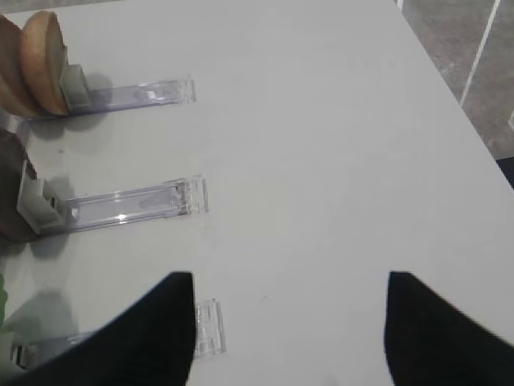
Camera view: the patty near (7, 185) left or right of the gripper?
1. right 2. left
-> 2
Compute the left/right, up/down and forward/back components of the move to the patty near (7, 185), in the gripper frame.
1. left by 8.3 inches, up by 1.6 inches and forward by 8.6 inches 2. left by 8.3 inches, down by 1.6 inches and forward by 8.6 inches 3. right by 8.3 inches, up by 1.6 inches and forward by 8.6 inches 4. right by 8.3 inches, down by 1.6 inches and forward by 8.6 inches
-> 2
